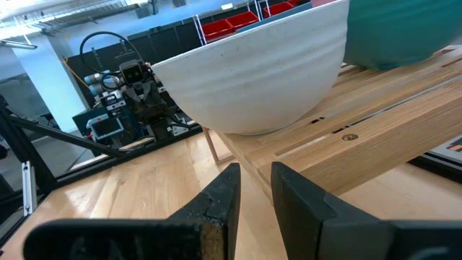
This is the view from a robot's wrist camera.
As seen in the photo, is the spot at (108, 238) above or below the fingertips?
Below

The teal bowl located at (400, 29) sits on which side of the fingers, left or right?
Right

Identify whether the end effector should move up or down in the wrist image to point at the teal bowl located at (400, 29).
Up

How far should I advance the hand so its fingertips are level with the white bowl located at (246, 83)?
3.2 centimetres

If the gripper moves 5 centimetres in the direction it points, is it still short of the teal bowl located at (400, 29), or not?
Yes

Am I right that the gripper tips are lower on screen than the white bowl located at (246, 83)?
Yes

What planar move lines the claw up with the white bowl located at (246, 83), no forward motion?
Left 0.4 centimetres, up 3.5 centimetres

